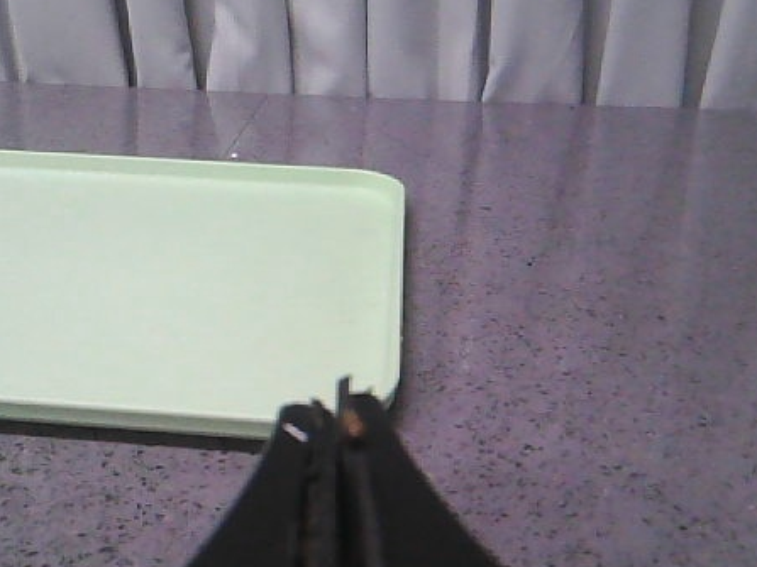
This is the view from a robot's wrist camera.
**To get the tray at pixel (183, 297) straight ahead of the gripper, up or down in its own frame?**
Down

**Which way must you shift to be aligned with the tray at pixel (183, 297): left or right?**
Left

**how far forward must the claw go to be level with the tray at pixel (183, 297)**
0.24 meters

